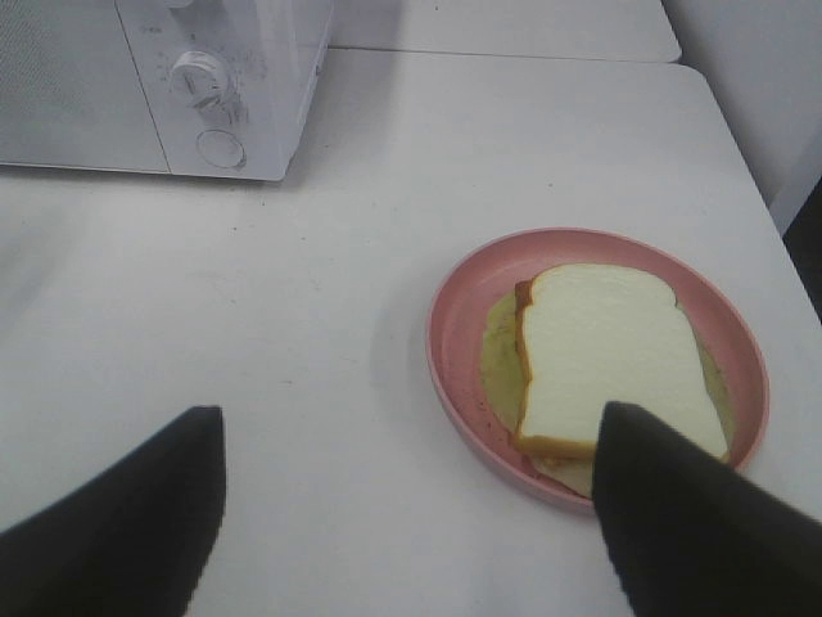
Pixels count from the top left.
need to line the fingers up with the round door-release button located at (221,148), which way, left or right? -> Left
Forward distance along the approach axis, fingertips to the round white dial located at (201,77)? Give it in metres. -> About 0.362 m
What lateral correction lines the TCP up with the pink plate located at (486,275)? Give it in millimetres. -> Right by 61 mm
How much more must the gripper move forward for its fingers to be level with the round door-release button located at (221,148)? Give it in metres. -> About 0.410 m
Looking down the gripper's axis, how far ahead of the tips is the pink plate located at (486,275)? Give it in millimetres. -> About 330 mm
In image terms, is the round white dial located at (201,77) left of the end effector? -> Yep
